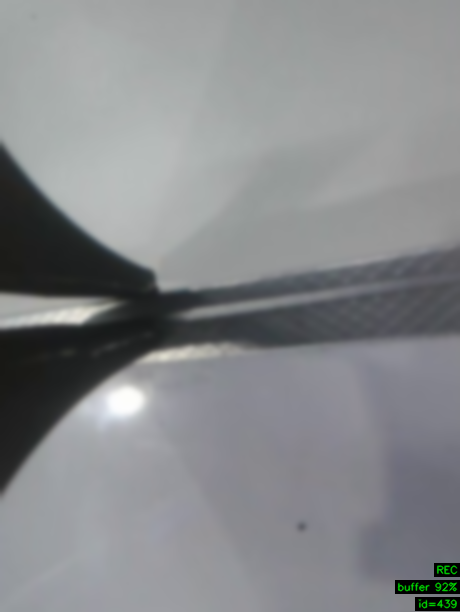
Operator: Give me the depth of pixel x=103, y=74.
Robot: approximately 0.17 m
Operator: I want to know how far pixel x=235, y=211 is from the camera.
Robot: approximately 0.14 m
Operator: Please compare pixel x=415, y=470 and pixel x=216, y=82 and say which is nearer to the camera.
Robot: pixel x=415, y=470
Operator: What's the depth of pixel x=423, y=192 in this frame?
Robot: approximately 0.12 m
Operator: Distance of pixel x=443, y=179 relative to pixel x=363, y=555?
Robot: approximately 0.10 m
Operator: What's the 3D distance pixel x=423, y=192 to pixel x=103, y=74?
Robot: approximately 0.11 m
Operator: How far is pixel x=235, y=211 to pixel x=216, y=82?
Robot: approximately 0.04 m
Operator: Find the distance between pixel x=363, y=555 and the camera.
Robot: approximately 0.13 m
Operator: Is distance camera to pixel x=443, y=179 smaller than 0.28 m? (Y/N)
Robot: Y
